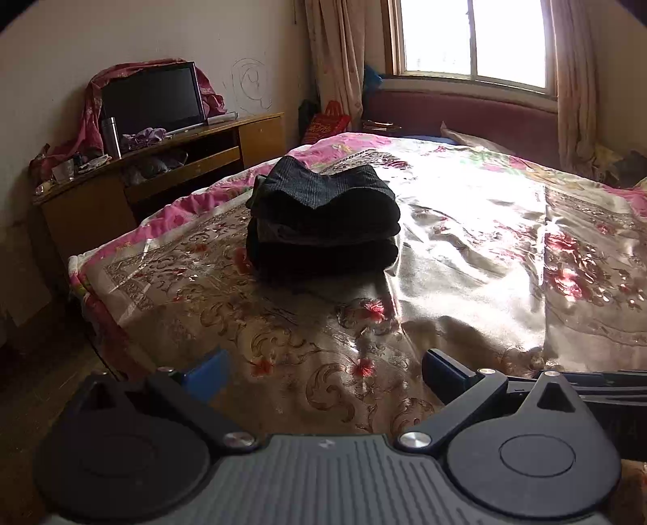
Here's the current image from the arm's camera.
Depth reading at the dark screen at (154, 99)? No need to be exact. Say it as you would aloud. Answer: one hundred eighteen centimetres
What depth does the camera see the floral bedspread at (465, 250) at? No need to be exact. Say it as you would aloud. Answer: forty-six centimetres
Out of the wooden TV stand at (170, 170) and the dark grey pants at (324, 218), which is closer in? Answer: the dark grey pants
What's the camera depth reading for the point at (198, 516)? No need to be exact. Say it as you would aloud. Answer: four centimetres
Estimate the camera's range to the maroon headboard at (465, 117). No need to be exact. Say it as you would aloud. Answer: one hundred eighty-seven centimetres
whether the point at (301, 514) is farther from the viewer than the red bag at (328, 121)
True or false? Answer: false
